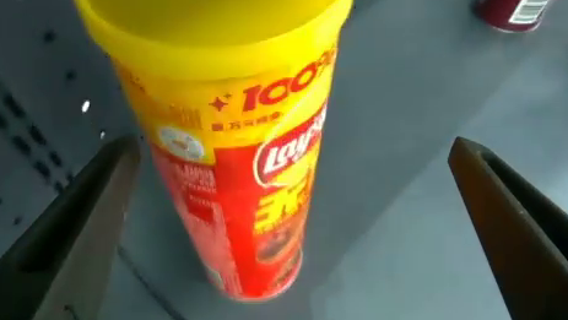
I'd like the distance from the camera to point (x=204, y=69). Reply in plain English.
Depth: 87 millimeters.
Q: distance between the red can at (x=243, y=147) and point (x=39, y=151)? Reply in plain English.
Looks like 177 millimeters.
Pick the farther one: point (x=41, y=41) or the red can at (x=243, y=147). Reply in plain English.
Point (x=41, y=41) is more distant.
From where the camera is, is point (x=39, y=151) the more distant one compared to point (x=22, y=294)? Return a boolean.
True
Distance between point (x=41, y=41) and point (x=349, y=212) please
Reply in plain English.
Roughly 220 millimeters.
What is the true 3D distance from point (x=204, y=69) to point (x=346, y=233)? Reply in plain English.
approx 220 millimeters
